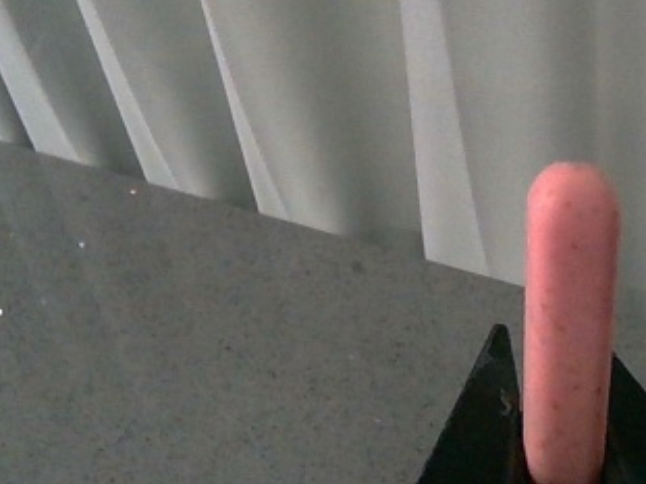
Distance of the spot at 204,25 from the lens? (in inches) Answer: 24.8
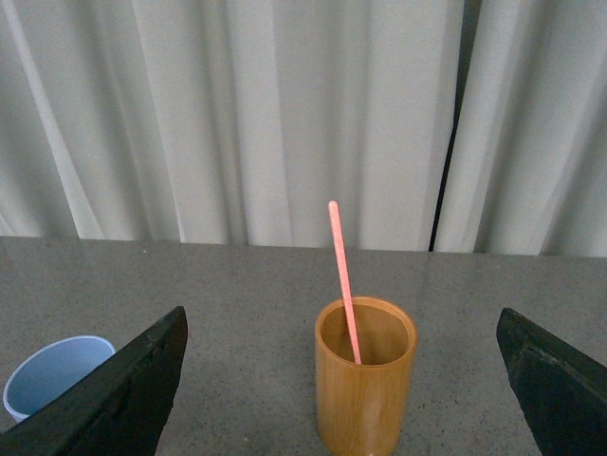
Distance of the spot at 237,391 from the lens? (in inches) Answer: 15.9
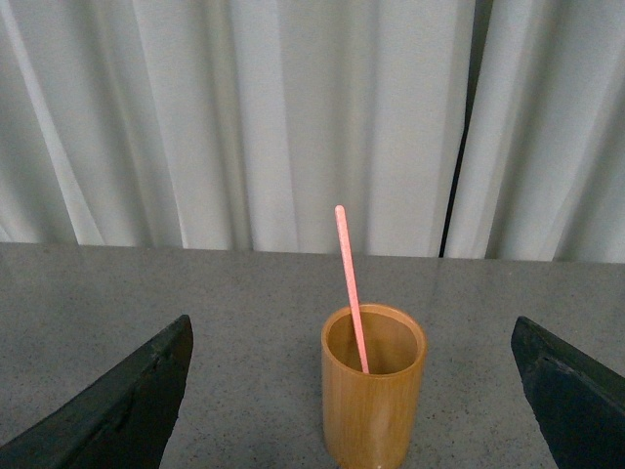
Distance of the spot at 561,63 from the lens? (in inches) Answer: 19.9
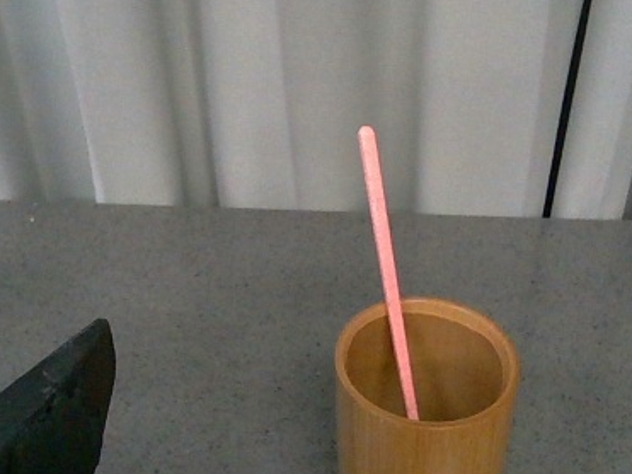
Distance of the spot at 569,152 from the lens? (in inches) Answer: 24.2
